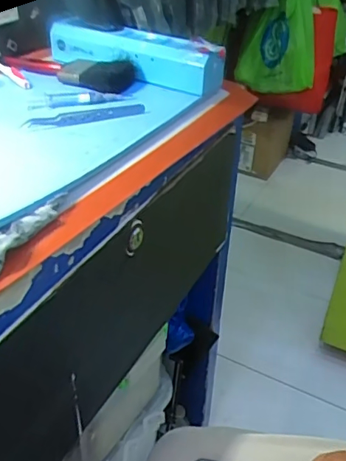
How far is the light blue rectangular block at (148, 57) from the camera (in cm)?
55.6
